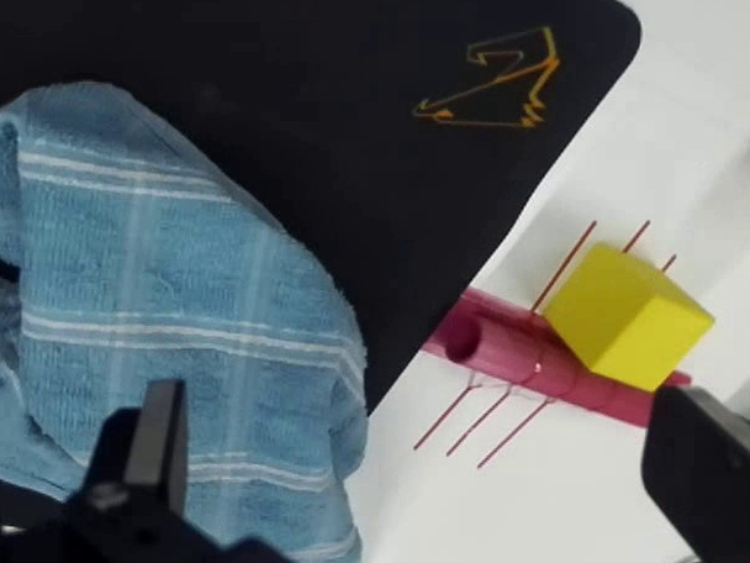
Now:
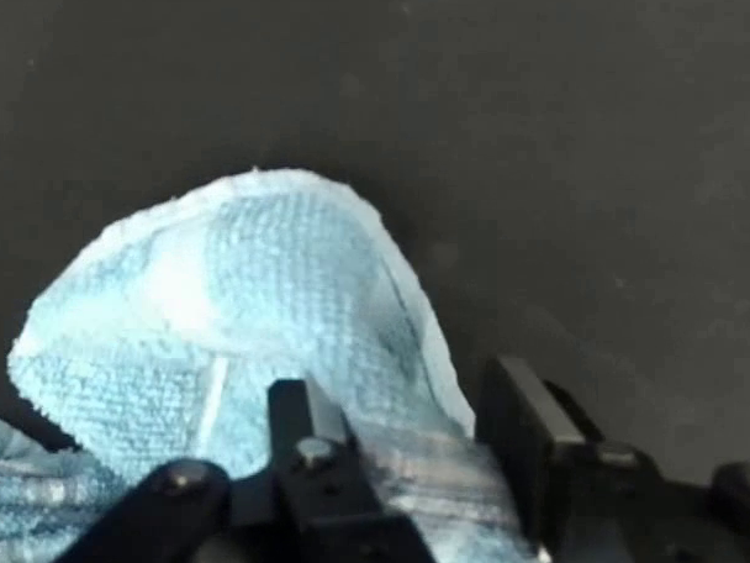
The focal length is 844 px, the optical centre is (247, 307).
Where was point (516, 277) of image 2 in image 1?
[248, 100]
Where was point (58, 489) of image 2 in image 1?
[27, 293]
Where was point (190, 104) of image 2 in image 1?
[56, 36]
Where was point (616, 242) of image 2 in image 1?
[291, 68]
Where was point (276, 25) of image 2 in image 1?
out of view
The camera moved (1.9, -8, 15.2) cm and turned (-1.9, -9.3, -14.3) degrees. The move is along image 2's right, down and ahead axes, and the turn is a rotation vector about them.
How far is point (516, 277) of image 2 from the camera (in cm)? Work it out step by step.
In image 1: (248, 100)
Lens distortion: small
Corrected for the turn = (248, 100) rotated by (1.9, 9.3, 14.3) degrees = (442, 90)
Parallax in y = 90 − 277 = -187 px
Pixels from centre = 90 − 307 = -217 px
Depth = (focal length × move down − pixels from centre × move ahead) / parallax = (844 × (-8) − (-217) × 15.2) / (-187) = (-6752 − (-3298.4)) / (-187) = -3453.6 / (-187) = 18.5 cm
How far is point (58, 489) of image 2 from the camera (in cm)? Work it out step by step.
In image 1: (27, 293)
Lens distortion: small
Corrected for the turn = (27, 293) rotated by (1.9, 9.3, 14.3) degrees = (180, 230)
Parallax in y = 230 − 489 = -259 px
Pixels from centre = 230 − 307 = -77 px
Depth = (focal length × move down − pixels from centre × move ahead) / parallax = (844 × (-8) − (-77) × 15.2) / (-259) = (-6752 − (-1170.4)) / (-259) = -5581.6 / (-259) = 21.6 cm
